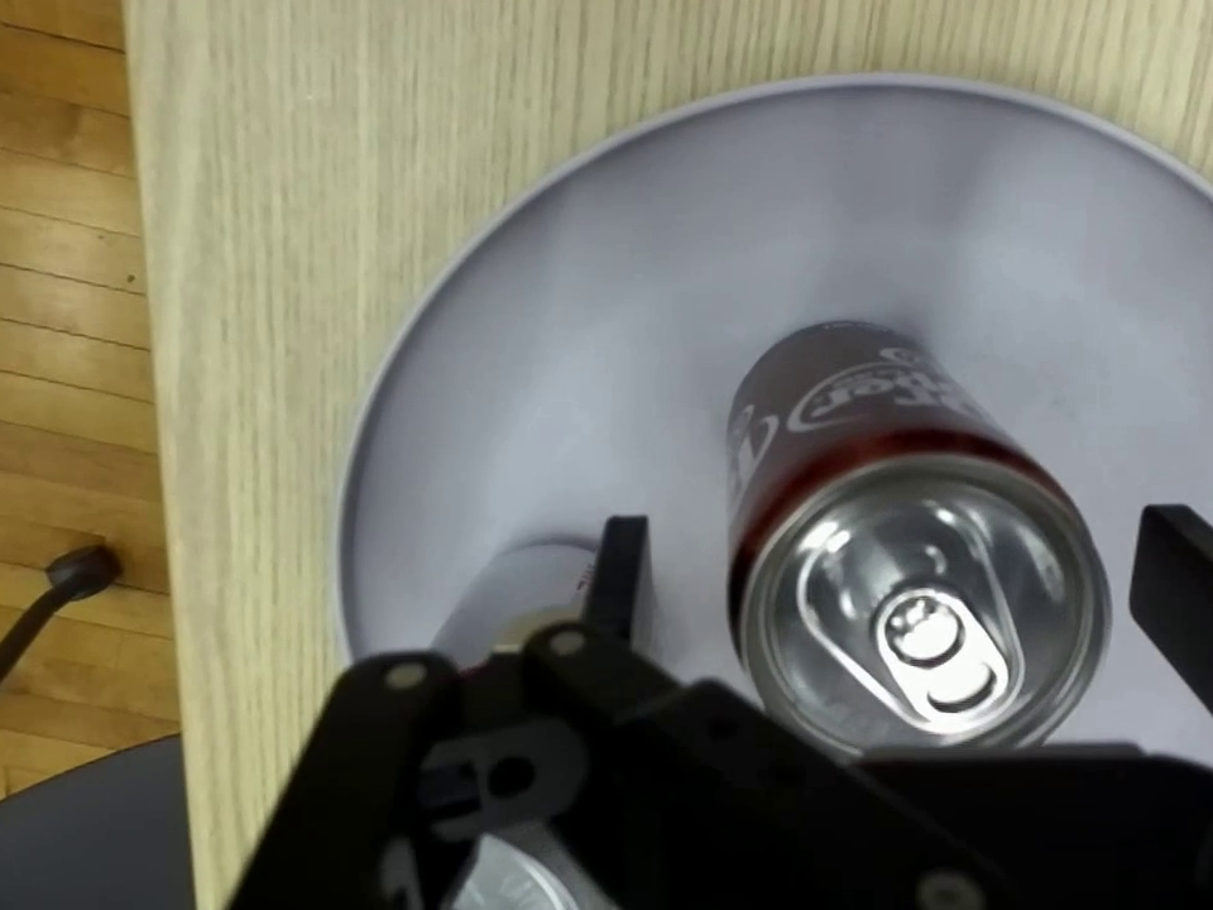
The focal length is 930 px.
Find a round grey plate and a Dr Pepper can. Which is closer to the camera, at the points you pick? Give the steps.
Round grey plate: at (1168, 316), depth ≈ 22.5 cm
Dr Pepper can: at (901, 506), depth ≈ 13.7 cm
Depths: 13.7 < 22.5
Closer: Dr Pepper can
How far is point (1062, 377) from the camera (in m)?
0.23
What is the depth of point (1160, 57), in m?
0.21
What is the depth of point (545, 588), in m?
0.23
